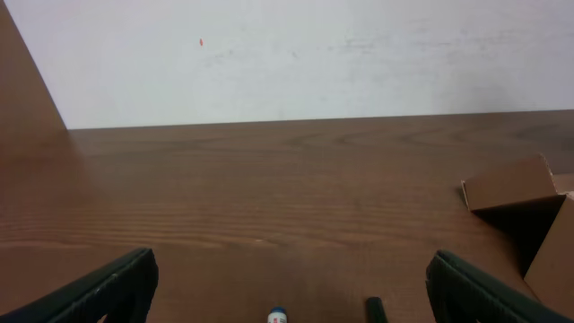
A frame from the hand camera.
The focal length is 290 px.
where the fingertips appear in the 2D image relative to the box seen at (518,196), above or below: Below
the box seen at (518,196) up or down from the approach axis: Down
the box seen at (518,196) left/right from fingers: Right by 8.2 inches
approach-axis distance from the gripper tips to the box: 6.0 inches
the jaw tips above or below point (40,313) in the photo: Above
